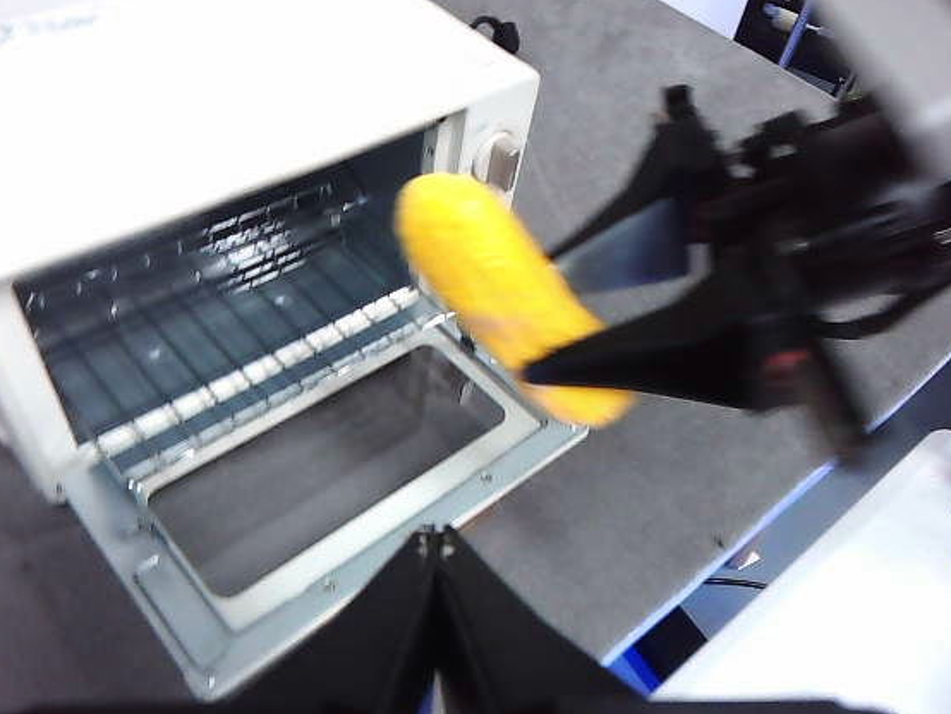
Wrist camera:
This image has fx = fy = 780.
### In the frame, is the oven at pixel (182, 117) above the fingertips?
Yes.

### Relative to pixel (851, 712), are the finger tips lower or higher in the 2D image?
In the 2D image, the finger tips appear higher than pixel (851, 712).

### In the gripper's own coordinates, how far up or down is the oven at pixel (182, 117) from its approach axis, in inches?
Shift 2.5 inches up.

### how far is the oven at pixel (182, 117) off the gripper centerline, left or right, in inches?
Close to 5.2 inches to the left.

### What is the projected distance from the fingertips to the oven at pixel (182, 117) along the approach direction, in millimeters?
326 millimeters forward.

